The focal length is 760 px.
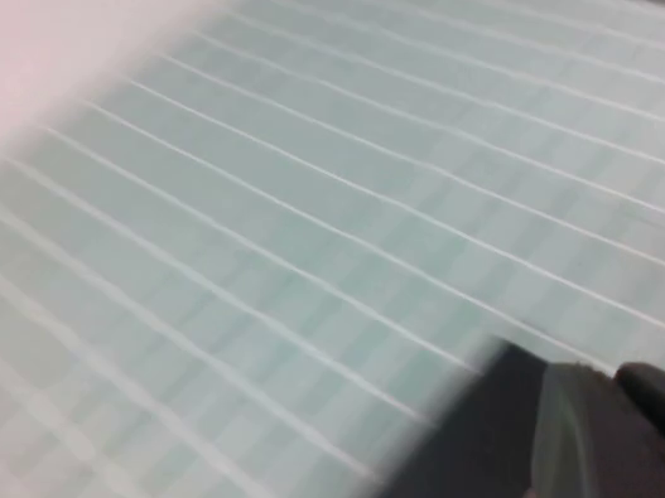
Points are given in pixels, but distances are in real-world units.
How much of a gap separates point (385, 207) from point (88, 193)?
0.848ft

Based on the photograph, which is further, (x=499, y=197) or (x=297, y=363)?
(x=499, y=197)

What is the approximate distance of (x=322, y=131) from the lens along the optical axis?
0.67m

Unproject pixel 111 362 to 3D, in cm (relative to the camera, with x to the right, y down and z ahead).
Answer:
(-15.2, 7.8, 52.1)

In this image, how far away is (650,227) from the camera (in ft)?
1.75

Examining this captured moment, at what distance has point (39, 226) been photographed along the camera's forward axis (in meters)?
0.63

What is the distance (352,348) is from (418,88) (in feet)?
0.94

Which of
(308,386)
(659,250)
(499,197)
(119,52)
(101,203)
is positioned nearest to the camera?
(308,386)

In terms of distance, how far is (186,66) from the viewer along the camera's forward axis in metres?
0.77

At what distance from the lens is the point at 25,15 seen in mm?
677

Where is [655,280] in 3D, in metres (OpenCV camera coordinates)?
(0.207, 0.020, 0.502)

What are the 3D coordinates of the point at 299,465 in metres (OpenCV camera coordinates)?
(-0.019, 0.127, 0.446)

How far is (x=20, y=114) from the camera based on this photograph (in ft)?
2.31

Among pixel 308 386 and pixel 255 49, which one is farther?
pixel 255 49

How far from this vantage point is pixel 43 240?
2.035ft

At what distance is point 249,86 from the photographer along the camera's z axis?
72.9cm

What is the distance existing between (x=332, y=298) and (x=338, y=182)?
0.12 meters

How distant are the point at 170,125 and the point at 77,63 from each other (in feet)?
0.38

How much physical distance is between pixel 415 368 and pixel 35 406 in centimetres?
25.3

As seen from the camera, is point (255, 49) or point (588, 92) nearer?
point (588, 92)

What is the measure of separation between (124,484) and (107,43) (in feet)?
1.51

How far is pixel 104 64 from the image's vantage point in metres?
0.76

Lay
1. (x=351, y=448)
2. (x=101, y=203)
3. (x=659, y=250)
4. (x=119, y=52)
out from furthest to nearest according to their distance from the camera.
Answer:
(x=119, y=52) > (x=101, y=203) > (x=659, y=250) > (x=351, y=448)
